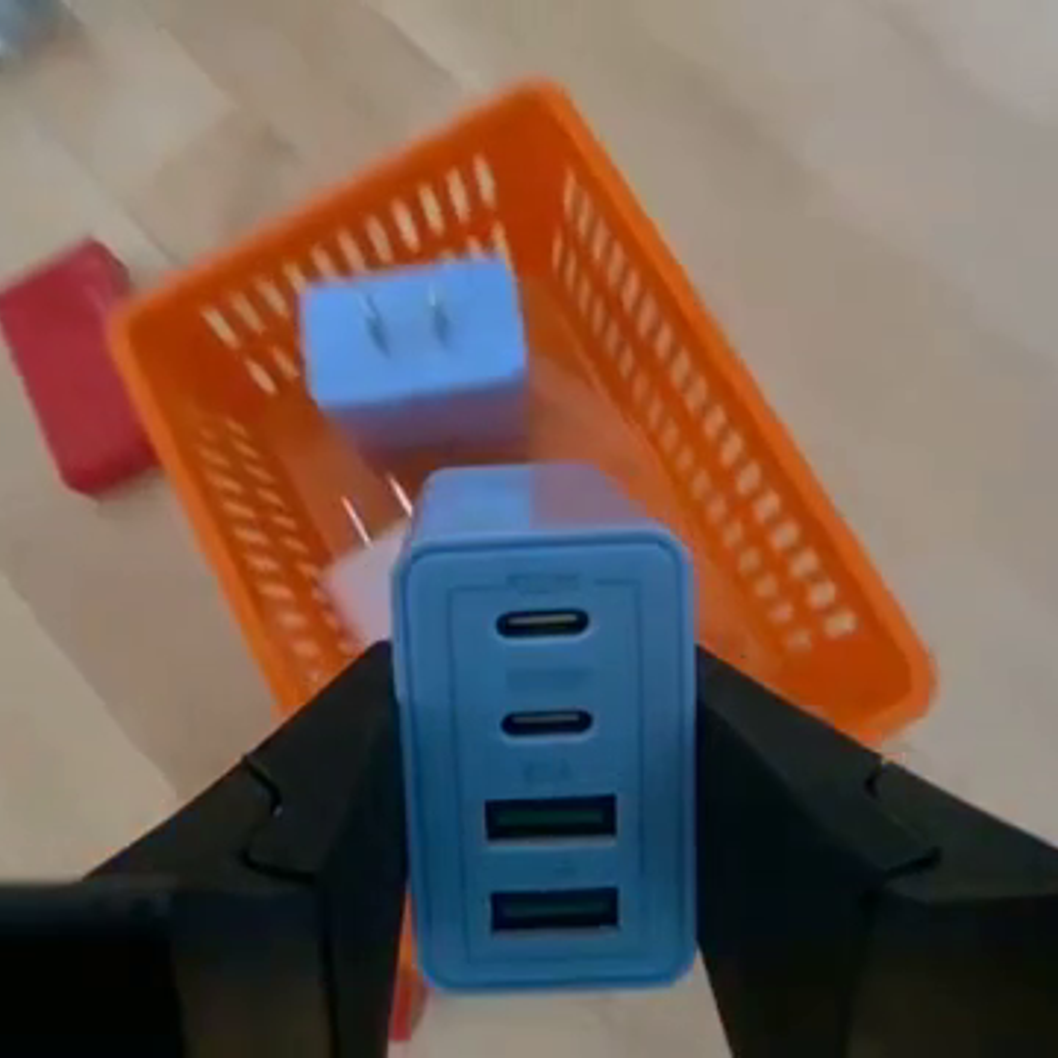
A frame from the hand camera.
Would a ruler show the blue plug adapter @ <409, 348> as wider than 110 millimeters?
no
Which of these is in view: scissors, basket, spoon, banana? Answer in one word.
Basket
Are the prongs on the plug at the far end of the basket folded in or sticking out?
Sticking out
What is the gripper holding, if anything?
The gripper is holding a blue charger block with four ports.
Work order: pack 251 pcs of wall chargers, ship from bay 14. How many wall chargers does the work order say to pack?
The work order says to pack 251 pcs of wall chargers.
